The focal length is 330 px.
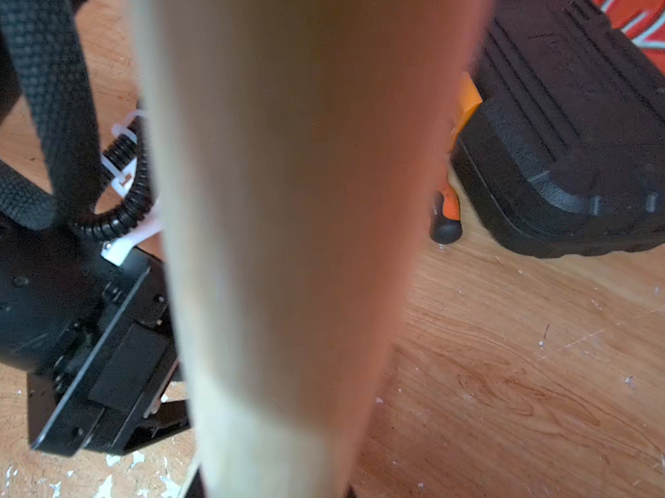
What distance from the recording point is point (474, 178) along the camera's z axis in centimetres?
29.5

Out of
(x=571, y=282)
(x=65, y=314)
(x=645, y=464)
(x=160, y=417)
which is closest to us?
(x=65, y=314)

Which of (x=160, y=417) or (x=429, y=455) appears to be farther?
(x=429, y=455)

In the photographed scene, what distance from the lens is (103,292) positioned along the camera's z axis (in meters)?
0.11

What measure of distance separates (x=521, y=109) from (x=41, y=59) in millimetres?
293

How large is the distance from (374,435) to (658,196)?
0.22 m

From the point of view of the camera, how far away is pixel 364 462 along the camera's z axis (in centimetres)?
21.0

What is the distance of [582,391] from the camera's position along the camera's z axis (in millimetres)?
250

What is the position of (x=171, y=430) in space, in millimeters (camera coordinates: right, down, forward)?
(-69, 73, 130)

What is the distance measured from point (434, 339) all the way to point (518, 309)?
6.7cm

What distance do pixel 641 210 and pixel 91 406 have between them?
31.4 centimetres

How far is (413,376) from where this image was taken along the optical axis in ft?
0.79

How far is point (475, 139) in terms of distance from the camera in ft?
0.95

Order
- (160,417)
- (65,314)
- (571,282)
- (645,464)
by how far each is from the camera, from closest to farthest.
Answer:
(65,314), (160,417), (645,464), (571,282)

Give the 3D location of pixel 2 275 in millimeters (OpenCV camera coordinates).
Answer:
(-109, 8, 91)

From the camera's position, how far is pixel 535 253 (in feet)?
0.93

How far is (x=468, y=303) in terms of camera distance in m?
0.27

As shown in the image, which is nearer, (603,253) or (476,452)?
(476,452)

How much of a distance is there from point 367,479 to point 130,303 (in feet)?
0.58

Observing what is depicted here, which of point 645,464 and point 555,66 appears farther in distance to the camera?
point 555,66

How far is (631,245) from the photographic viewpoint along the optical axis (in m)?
0.28

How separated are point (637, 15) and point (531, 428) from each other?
15.33 inches

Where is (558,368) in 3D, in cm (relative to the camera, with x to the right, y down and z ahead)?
(14.8, 7.6, 25.6)
